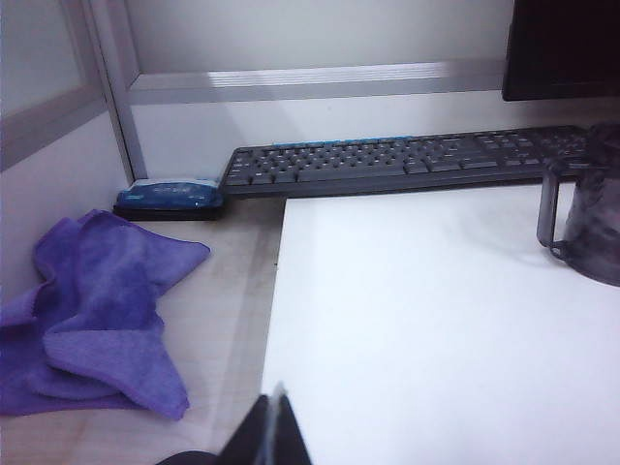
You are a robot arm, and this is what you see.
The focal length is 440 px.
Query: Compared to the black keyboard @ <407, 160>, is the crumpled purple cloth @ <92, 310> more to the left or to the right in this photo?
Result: left
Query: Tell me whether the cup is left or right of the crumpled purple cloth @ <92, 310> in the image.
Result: right
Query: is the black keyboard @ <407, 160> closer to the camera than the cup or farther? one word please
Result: farther
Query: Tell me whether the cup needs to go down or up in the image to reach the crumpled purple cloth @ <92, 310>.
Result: down
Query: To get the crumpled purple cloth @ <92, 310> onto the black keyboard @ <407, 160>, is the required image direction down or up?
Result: up
